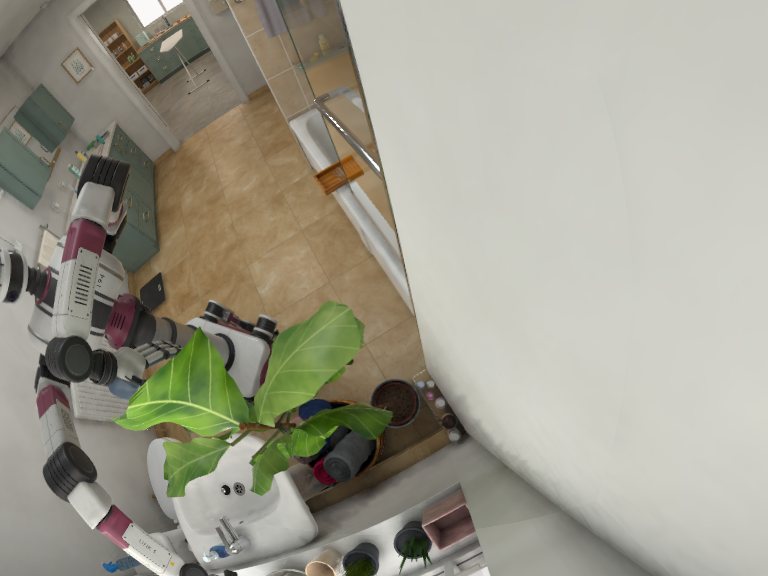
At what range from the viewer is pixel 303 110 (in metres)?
1.802

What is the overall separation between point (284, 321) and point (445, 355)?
1527 millimetres

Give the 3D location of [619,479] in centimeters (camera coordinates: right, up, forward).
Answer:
(12.5, -10.2, 11.2)

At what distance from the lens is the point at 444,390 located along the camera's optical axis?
111.8 centimetres

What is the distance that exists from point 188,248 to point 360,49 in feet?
8.704

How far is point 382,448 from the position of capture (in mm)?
1389

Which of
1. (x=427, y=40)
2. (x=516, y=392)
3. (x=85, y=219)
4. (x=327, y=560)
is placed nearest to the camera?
(x=427, y=40)

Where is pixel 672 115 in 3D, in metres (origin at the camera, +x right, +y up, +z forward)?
(0.050, 0.030, 0.032)

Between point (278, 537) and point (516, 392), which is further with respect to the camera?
point (278, 537)

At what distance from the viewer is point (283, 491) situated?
0.779 metres

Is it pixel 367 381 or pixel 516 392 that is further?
pixel 367 381

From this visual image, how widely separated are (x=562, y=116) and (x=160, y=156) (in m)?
4.045

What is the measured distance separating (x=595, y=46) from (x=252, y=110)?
11.980ft

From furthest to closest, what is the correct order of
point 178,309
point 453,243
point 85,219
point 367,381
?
point 178,309, point 367,381, point 85,219, point 453,243

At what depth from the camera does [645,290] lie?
6.1cm

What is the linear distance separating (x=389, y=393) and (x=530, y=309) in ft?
4.566

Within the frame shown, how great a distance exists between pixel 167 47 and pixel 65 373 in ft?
15.650

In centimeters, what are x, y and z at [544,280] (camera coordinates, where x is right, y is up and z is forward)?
(6.1, 0.3, 10.9)

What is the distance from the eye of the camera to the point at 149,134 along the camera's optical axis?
2.479 m

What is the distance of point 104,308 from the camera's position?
582 millimetres

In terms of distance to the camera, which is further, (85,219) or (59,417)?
(59,417)

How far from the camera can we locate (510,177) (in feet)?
0.307

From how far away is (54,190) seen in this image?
4.763ft
